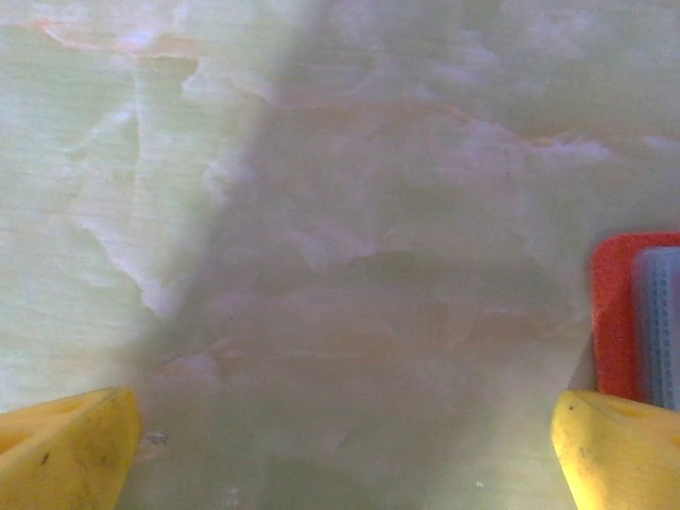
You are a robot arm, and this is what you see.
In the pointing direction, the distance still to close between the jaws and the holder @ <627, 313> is 0.9 cm.
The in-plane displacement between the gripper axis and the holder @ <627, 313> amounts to 6.5 cm to the right and 1.4 cm up.
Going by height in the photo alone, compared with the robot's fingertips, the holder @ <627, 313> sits higher.
